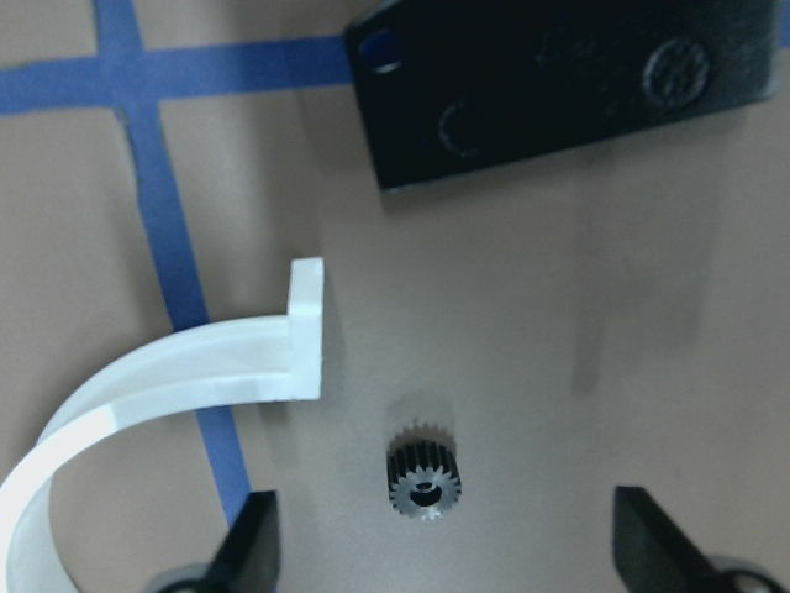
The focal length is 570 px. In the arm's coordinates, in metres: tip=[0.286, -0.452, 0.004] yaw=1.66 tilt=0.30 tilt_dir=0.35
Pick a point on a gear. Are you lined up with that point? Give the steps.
Gear: at (421, 468)
Going straight down, the gripper lands at: (440, 491)
Gap right in the picture ≈ -0.005 m
Gap up in the picture ≈ 0.009 m
Picture right, in the arm's axes = (cos(yaw), sin(yaw)) = (cos(1.66), sin(1.66)) = (-0.089, 0.996)
Picture up, in the arm's axes = (-sin(yaw), cos(yaw)) = (-0.996, -0.089)
Move = gap right × picture right + gap up × picture up = -0.005 × (-0.089, 0.996) + 0.009 × (-0.996, -0.089) = (-0.009, -0.006) m
Target = tip + move = (0.286, -0.452) + (-0.009, -0.006) = (0.277, -0.458) m
Distance to move = √((-0.009)² + (-0.006)²) = 0.011 m
Lined up (within 0.02 m)? 0.011 < 0.02, so yes
